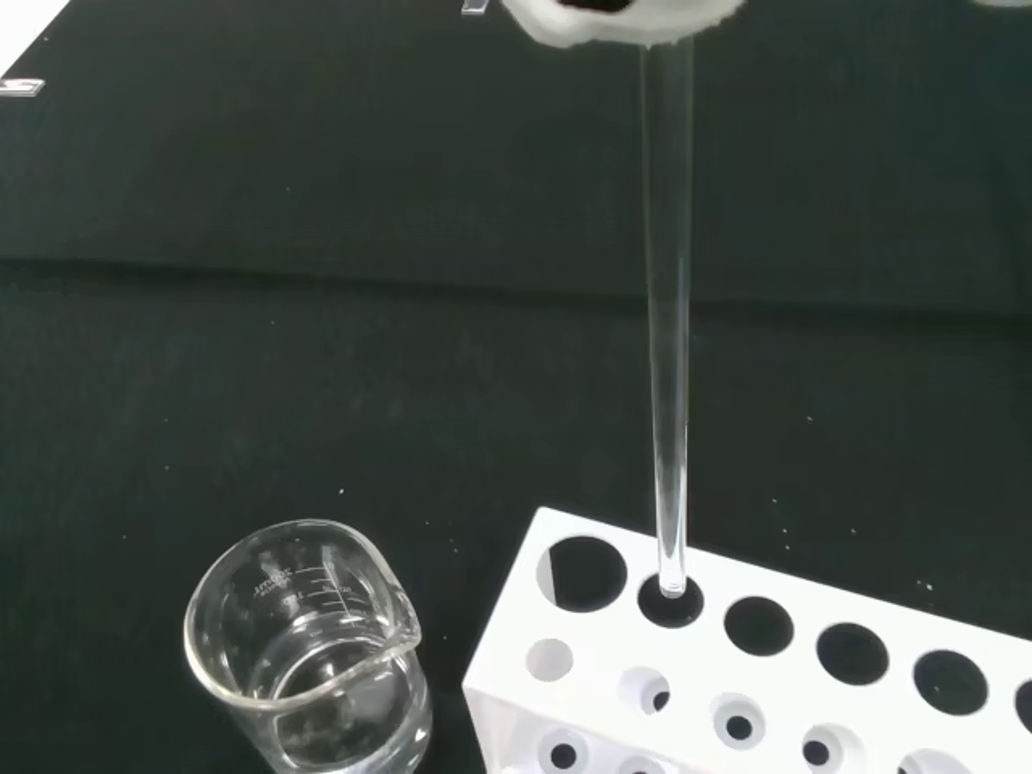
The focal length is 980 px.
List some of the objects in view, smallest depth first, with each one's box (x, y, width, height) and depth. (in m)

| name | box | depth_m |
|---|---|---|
| white test tube rack | [463, 510, 569, 264] | 0.307 |
| clear glass beaker | [184, 521, 248, 253] | 0.384 |

